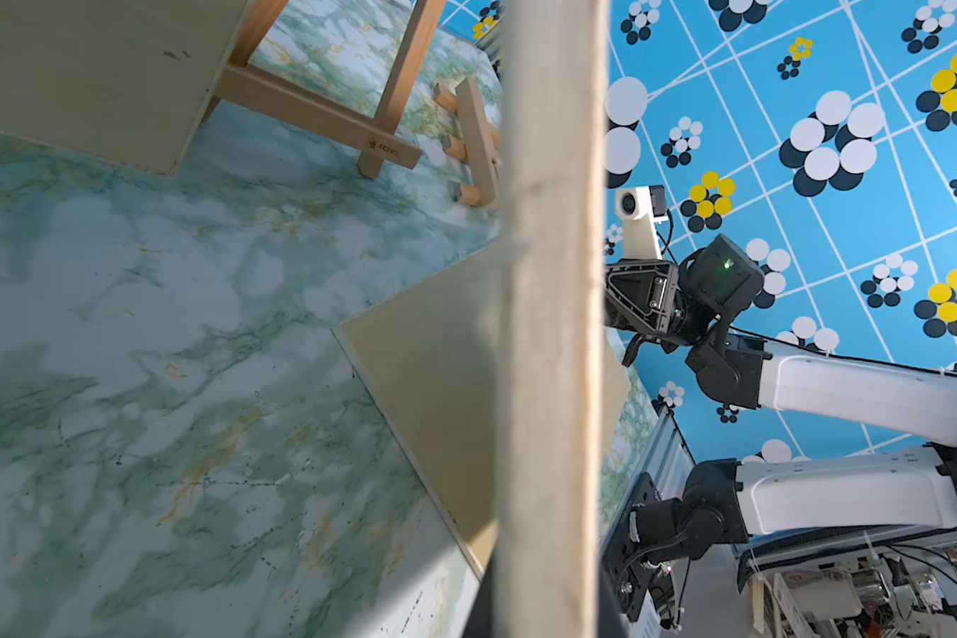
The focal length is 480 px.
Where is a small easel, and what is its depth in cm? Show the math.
Position in the image: (475, 149)
Opposite edges: (461, 81), (485, 208)
Apparent size = √((485 - 461)² + (208 - 81)²) = 129 px
Actual size ≈ 18.4 cm
Distance from the camera = focal length · actual size / apparent size = 480 · 18.4 / 129 = 68.5 cm
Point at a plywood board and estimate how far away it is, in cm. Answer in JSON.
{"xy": [39, 13], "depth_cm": 19.5}
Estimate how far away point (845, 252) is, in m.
0.738
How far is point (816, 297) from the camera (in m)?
0.766
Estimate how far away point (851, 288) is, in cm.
74.0
